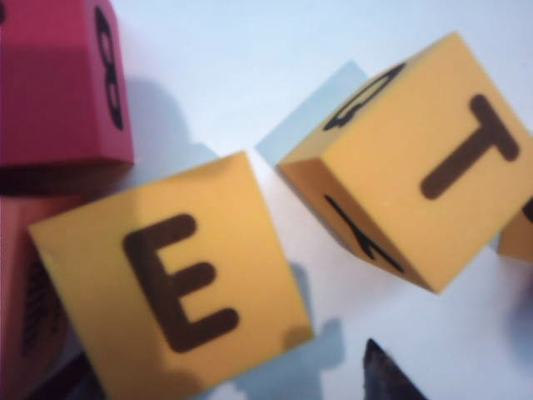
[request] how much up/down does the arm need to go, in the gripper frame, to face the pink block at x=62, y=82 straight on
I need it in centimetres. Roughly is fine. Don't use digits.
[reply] Up by six centimetres
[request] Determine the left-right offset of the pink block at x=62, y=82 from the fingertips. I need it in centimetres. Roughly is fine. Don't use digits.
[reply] Left by four centimetres
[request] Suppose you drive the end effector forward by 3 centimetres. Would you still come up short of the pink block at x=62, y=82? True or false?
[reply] False
